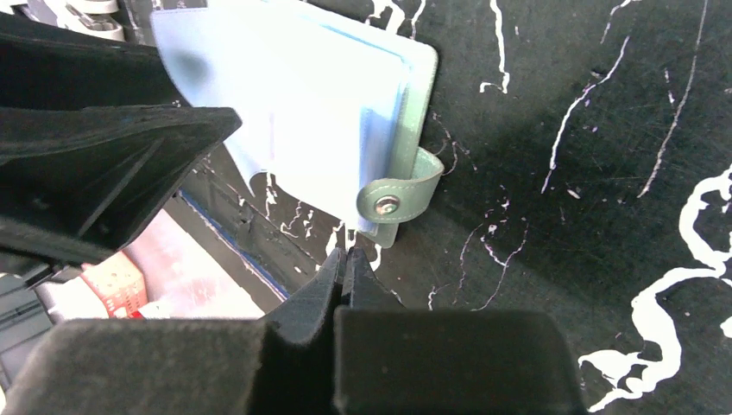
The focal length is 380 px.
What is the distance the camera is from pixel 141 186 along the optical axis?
0.160 metres

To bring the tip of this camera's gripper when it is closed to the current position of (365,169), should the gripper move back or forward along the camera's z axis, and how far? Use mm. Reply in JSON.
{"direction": "forward", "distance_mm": 32}

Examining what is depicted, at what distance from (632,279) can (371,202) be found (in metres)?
0.095

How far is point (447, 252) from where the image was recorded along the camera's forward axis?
0.180 m

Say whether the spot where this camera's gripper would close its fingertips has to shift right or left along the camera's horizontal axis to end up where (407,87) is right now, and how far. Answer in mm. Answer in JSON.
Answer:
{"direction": "right", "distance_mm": 25}

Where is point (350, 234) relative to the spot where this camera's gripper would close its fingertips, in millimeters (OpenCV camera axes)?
(-2, -4, 75)

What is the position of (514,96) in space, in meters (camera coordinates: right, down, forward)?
(0.052, -0.040, 0.131)

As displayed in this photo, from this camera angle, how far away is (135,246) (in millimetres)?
653

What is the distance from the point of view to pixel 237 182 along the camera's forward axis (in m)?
0.296

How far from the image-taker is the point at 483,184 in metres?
0.153

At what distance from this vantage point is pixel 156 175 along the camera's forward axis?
6.38 inches

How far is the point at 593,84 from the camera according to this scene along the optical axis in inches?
4.48

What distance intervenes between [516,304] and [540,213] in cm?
4.7

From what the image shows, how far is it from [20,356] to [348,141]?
9.028 feet

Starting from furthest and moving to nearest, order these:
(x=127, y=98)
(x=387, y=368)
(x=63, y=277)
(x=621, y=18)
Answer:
(x=127, y=98), (x=63, y=277), (x=621, y=18), (x=387, y=368)

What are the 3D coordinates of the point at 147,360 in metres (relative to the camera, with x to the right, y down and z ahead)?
(-0.018, 0.012, 0.031)

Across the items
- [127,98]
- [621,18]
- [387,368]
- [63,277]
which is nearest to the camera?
[387,368]

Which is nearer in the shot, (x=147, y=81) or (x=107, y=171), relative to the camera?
(x=107, y=171)

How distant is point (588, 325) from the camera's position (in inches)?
5.76

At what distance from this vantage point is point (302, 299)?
0.300 ft

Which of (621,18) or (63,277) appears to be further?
(63,277)

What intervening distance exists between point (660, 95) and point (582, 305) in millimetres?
80

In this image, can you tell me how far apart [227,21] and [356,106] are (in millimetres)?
88

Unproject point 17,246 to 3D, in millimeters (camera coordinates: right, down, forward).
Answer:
(-120, 12, 127)

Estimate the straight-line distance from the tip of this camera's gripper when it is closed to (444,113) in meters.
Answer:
0.069

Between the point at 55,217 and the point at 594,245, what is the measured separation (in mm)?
195

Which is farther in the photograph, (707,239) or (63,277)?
(63,277)
